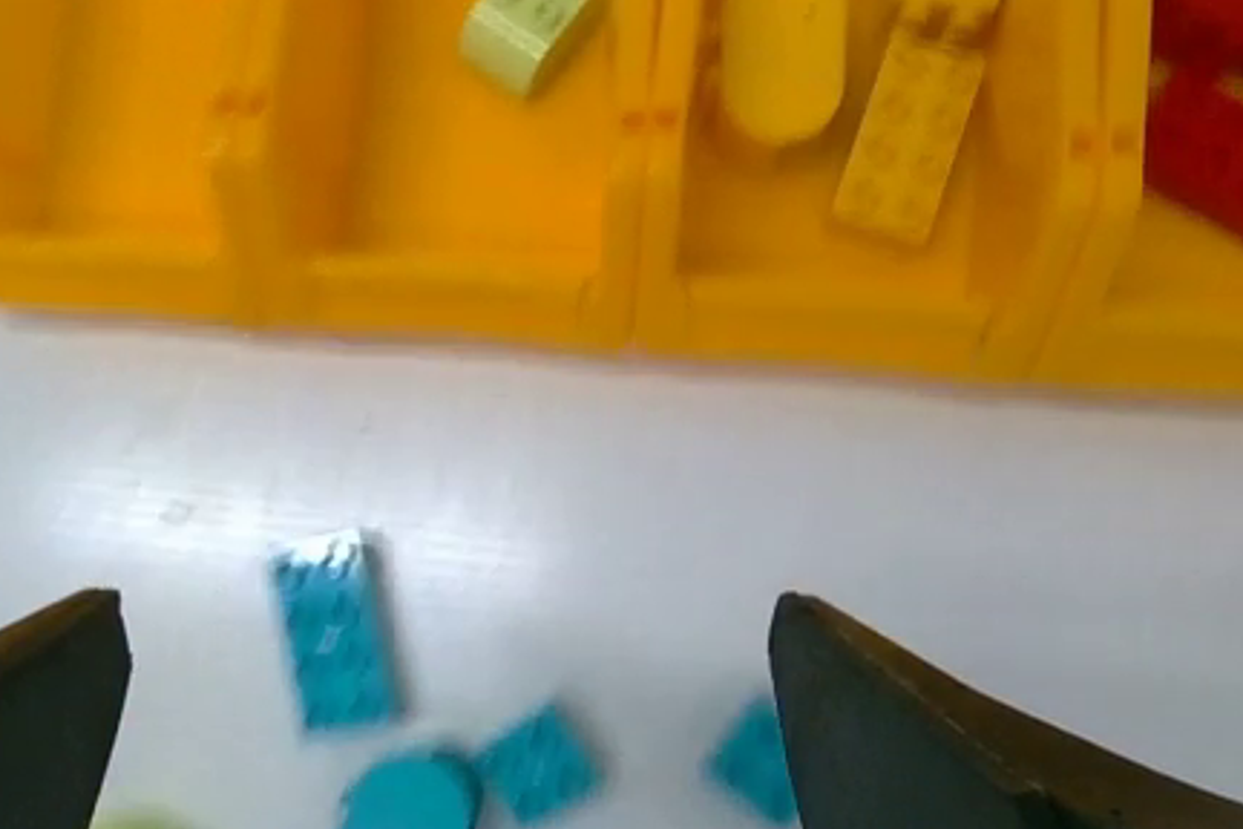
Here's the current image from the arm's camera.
**If the small yellow brick at 913,125 were pushed directly toward the centre of the photo, which way would it move in the image, right or left?**
left

**Which side of the small yellow brick at 913,125 needs a block so the small pale green brick at 536,12 can't slide sideways into it, right or left, from the camera's view?**
left

